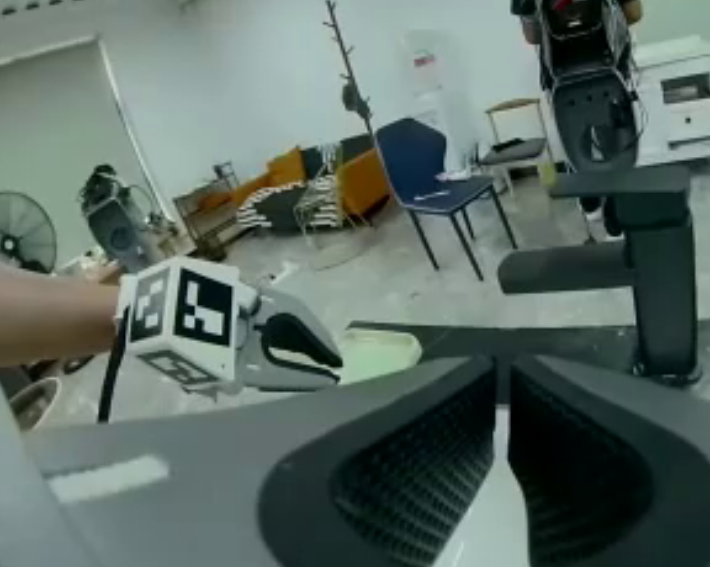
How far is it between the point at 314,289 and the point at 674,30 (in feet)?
9.515

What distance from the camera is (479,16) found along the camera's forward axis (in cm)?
205.7

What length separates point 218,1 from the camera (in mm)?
3334

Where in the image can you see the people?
(575, 38)

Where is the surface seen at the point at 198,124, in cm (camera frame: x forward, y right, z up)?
(407.6, -183.7, 163.8)

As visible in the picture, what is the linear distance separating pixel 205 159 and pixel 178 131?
41.9 centimetres

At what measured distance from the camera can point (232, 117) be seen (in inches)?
162.76

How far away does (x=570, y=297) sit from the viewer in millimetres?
1384

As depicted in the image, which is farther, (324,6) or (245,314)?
(324,6)

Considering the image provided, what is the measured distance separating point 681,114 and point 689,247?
1978mm

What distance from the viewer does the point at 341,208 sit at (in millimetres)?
2920

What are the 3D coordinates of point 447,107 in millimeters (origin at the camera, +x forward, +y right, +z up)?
(2449, 614, 1265)

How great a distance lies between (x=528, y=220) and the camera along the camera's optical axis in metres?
2.007

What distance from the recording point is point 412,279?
2074mm

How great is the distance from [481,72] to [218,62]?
302.0 cm

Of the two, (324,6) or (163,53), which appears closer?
(324,6)

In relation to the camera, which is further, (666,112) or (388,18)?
(388,18)

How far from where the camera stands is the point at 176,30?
11.893 ft
